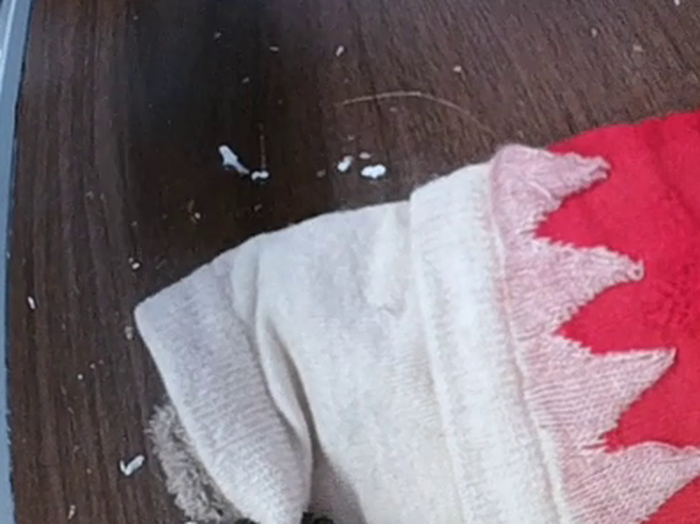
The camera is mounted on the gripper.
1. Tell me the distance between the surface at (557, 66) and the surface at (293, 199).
5.9 cm.
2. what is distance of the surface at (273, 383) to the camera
9.4 cm.
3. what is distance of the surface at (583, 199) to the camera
7.9 cm.
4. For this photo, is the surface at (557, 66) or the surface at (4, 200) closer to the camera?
The surface at (557, 66).
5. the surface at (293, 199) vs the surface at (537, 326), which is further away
The surface at (293, 199).
